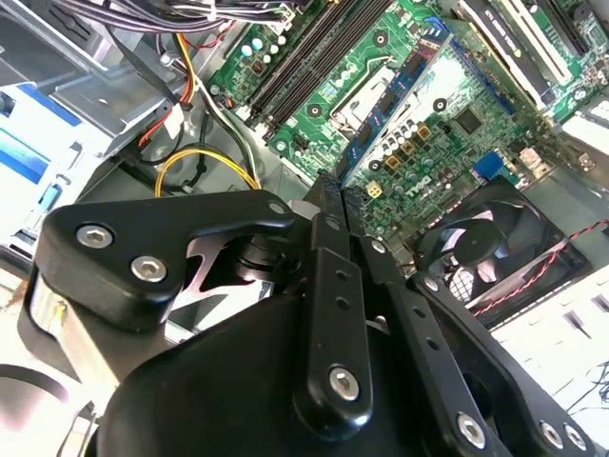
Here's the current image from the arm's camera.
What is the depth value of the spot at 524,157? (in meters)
about 0.313 m
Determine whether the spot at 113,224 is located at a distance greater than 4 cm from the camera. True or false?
true
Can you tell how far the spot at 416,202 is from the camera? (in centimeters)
about 36.6 cm
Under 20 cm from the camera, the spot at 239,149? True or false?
false
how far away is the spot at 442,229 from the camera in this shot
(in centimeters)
about 31.5 cm
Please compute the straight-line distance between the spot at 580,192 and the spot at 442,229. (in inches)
about 3.9 in
